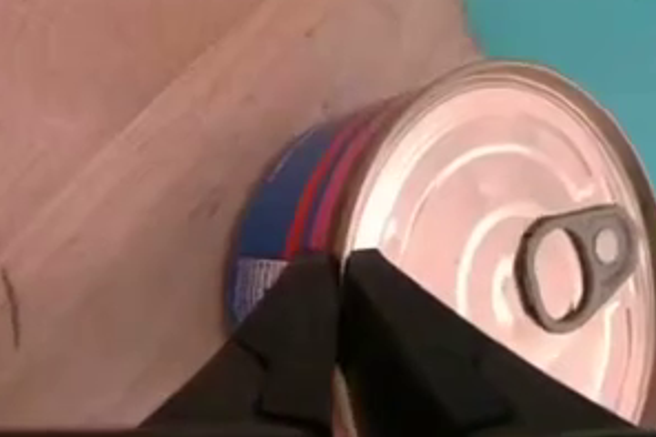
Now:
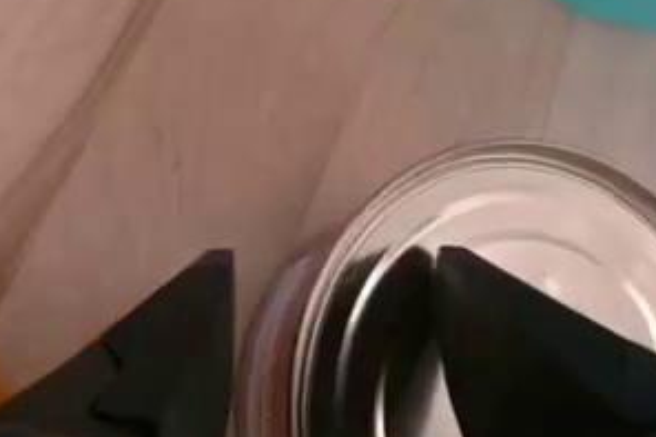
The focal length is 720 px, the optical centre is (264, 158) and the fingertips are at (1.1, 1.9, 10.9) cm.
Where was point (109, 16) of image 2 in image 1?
out of view
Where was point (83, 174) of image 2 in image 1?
out of view
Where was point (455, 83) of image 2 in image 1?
[347, 47]
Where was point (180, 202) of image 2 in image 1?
[16, 37]
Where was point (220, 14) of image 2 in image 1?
out of view
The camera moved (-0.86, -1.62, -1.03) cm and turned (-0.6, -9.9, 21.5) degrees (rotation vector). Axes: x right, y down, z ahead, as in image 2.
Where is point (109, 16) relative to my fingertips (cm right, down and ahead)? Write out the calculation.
Same point in image 1: out of view, so can't triangulate
Depth by eye: about 12.9 cm
Right of the camera = (x - centre x) * depth / focal length = (109 - 264) * 12.9 / 720 = -2.8 cm
Down from the camera = (y - centre y) * depth / focal length = (16 - 158) * 12.9 / 720 = -2.5 cm
From the fingertips = (right, down, depth) - fingertips = (-2.8, -2.5, 12.9) - (1.1, 1.9, 10.9) = (-3.9, -4.4, 2.0) cm
Between the fingers? no
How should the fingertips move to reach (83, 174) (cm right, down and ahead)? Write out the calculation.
Same point in image 1: out of view, so can't triangulate
Depth by eye: about 12.2 cm
Right of the camera = (x - centre x) * depth / focal length = (83 - 264) * 12.2 / 720 = -3.1 cm
Down from the camera = (y - centre y) * depth / focal length = (174 - 158) * 12.2 / 720 = 0.3 cm
From the fingertips = (right, down, depth) - fingertips = (-3.1, 0.3, 12.2) - (1.1, 1.9, 10.9) = (-4.2, -1.6, 1.3) cm
Between the fingers? no
